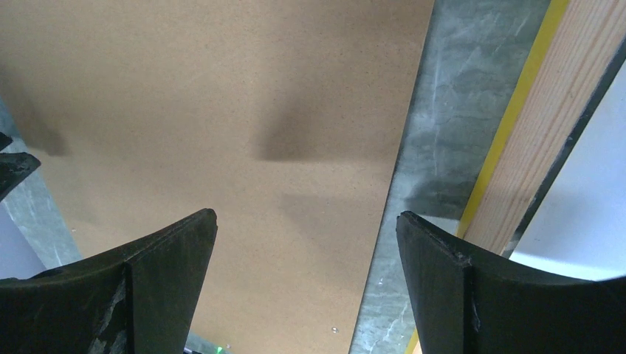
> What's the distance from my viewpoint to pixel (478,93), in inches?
5 in
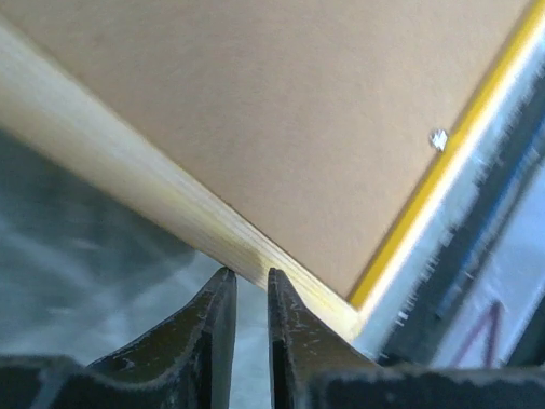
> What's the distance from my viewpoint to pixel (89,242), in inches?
5 in
